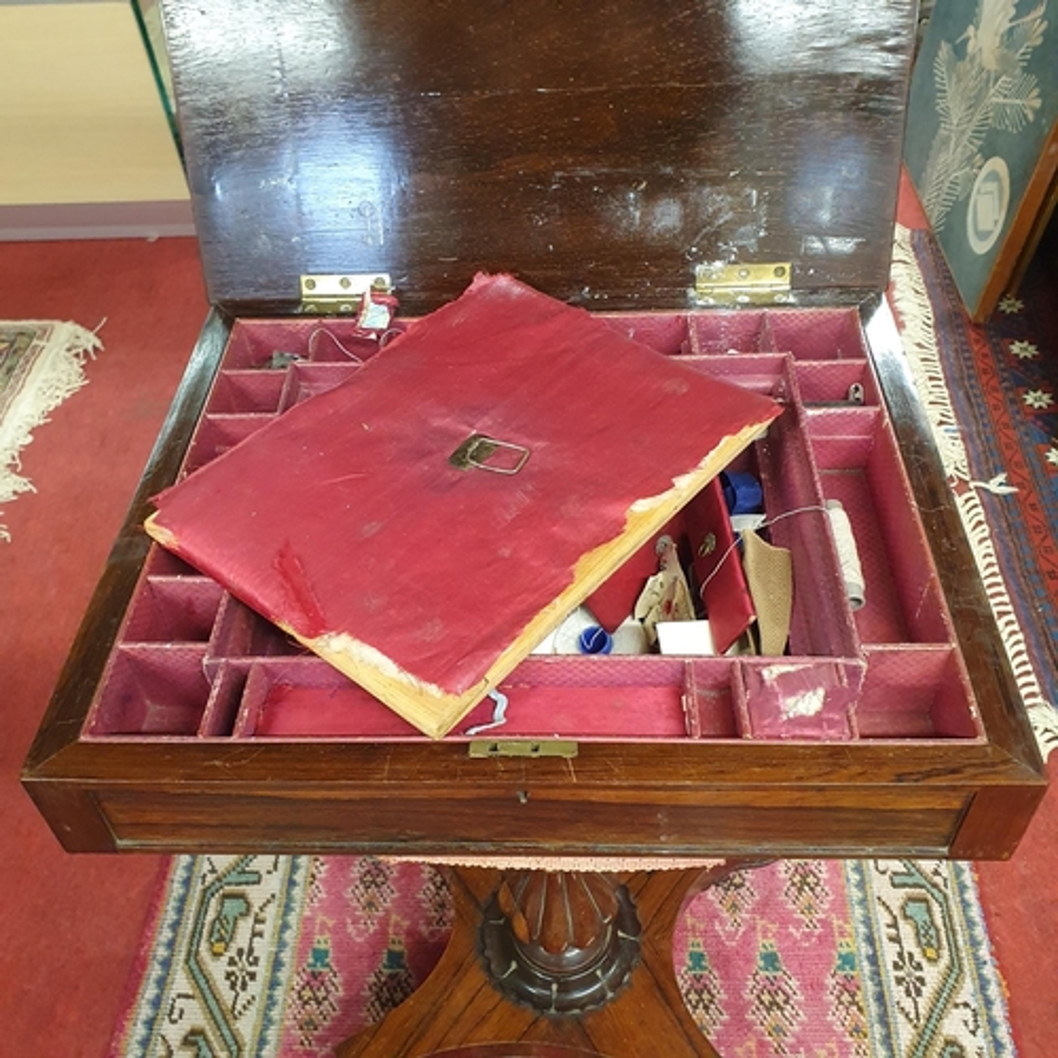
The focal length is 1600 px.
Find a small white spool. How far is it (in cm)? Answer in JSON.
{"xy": [847, 553], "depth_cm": 86.5}
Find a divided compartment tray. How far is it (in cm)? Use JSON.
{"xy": [593, 697], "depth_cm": 80.3}
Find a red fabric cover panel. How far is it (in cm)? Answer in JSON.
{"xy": [430, 517], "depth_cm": 81.7}
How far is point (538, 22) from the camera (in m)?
0.93
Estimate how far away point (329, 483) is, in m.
0.84
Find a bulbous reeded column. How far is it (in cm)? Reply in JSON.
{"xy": [559, 940], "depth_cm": 107.8}
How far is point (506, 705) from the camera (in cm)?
79.2
